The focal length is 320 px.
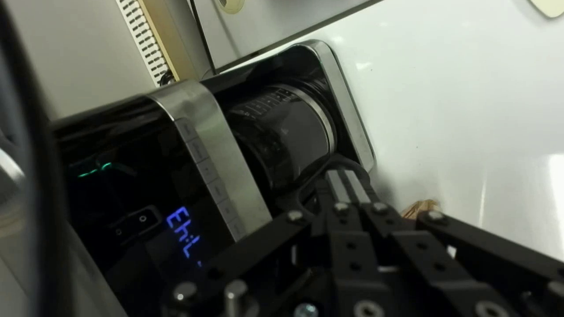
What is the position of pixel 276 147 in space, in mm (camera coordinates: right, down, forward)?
(-7, -13, 325)

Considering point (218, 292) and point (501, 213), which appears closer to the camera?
point (218, 292)

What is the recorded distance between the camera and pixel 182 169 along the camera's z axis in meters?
0.215

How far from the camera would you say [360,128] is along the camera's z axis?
418 millimetres

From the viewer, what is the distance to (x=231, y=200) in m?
0.238

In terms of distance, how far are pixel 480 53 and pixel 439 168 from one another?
0.454 feet

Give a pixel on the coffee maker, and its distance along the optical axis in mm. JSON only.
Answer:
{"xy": [238, 171], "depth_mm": 248}

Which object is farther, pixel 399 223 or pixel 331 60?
pixel 331 60

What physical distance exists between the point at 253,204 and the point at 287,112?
0.137 meters

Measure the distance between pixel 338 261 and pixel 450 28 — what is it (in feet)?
1.131

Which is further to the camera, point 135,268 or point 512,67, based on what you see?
point 512,67

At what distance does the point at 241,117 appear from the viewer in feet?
1.080

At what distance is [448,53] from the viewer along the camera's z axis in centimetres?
35.3

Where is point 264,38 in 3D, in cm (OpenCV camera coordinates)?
(-3.6, -23.2, 61.5)

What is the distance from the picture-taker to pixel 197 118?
0.232m

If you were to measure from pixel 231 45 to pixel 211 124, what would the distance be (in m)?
0.472

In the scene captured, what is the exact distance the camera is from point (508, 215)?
375 millimetres

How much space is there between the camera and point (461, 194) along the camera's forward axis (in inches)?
15.62
